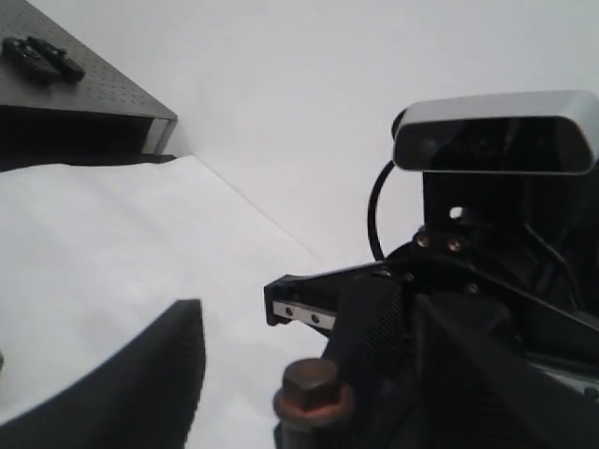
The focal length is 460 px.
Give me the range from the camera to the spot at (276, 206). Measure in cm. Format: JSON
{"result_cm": 80.0}

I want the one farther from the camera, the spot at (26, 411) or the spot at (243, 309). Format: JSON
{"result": "spot at (243, 309)"}

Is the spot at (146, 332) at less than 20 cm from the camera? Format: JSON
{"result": true}

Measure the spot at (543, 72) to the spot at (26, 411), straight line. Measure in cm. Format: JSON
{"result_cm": 66.9}

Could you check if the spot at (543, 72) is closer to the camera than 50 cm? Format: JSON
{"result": false}

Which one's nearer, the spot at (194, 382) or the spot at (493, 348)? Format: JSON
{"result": "spot at (493, 348)"}

